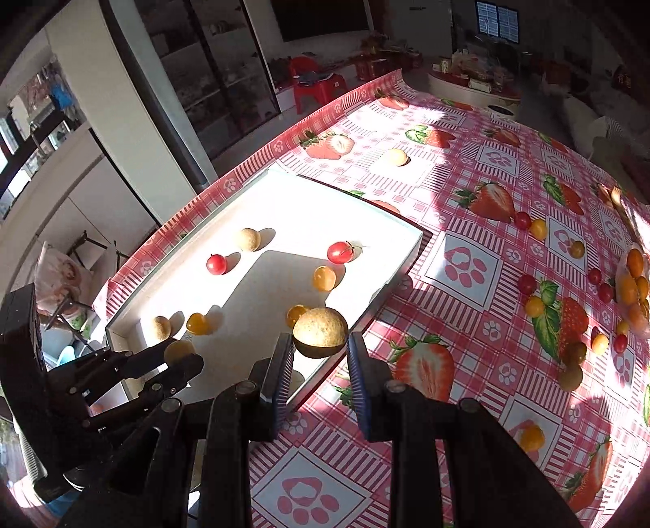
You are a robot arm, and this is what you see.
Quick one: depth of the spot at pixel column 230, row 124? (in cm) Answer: Roughly 153.6 cm.
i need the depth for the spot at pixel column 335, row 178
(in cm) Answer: The depth is 31.3 cm.
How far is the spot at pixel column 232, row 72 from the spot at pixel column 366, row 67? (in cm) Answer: Roughly 175.4 cm.
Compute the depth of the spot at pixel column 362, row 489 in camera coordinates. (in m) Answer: 0.128 m from the camera.
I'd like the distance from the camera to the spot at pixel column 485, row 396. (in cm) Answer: Close to 14.5 cm.
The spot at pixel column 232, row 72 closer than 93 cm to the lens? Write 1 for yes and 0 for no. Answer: 0
